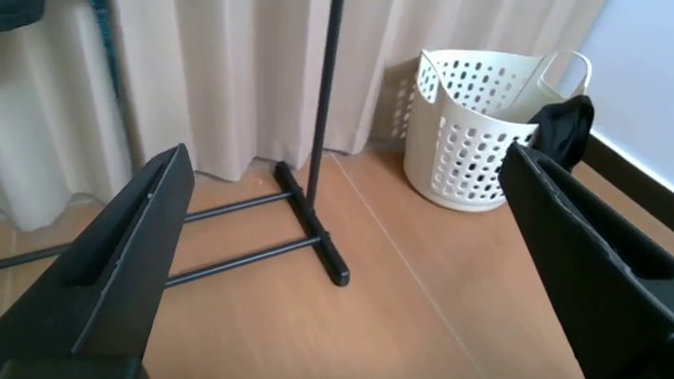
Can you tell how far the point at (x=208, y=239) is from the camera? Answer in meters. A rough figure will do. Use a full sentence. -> The z-distance from the camera to the point at (x=208, y=239) is 0.99 m.
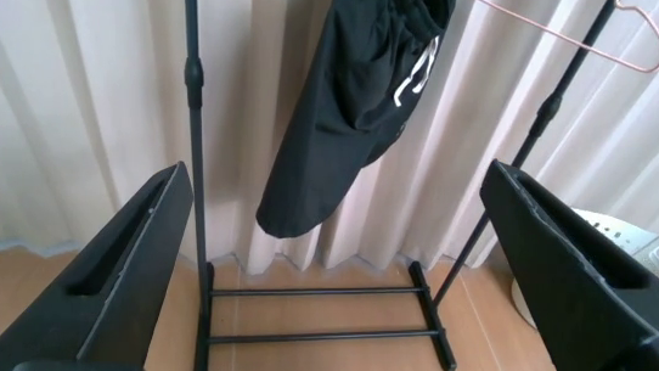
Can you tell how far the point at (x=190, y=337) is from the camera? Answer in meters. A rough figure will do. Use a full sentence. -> The z-distance from the camera to the point at (x=190, y=337) is 1.19 m.
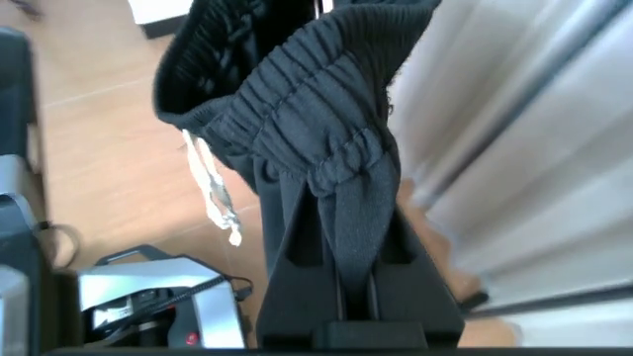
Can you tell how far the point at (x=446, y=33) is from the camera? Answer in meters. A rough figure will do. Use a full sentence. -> The z-distance from the camera to the point at (x=446, y=33) is 0.87 m.
